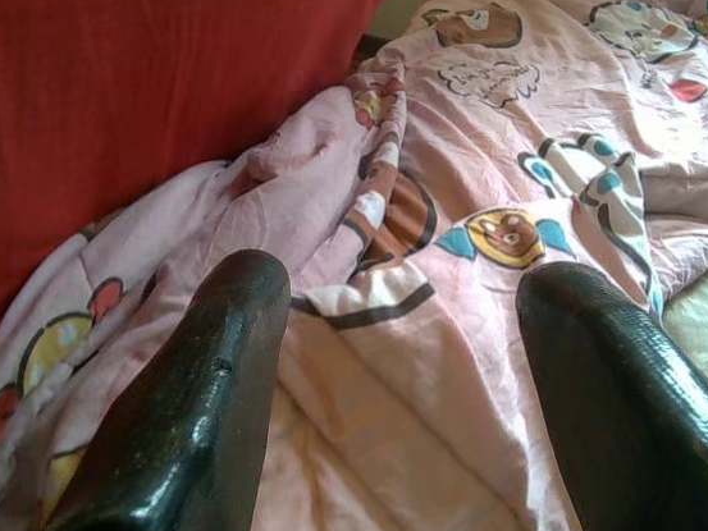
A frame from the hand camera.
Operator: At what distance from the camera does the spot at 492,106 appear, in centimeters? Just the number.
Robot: 69.5
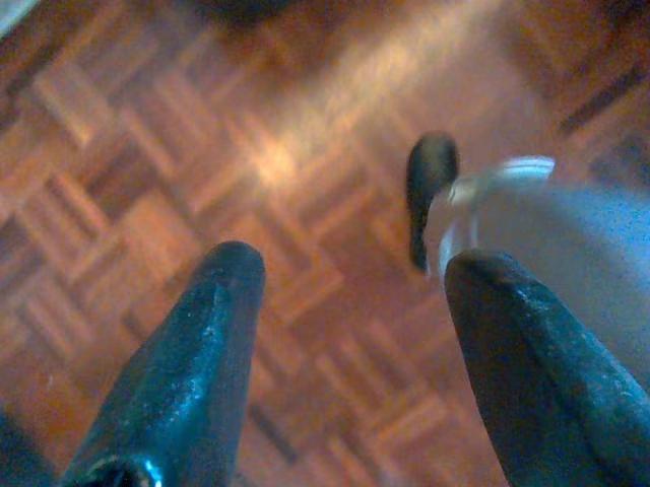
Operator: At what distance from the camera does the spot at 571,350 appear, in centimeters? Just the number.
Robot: 6.1
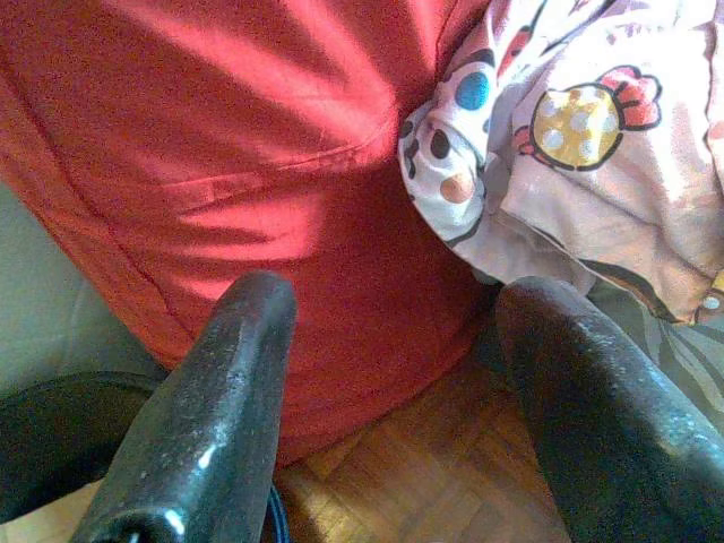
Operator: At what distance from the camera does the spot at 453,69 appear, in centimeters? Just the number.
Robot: 34.5
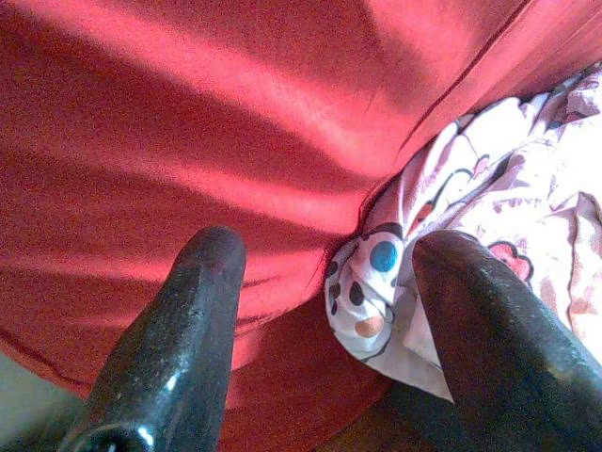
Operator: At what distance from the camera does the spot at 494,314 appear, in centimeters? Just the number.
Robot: 6.6
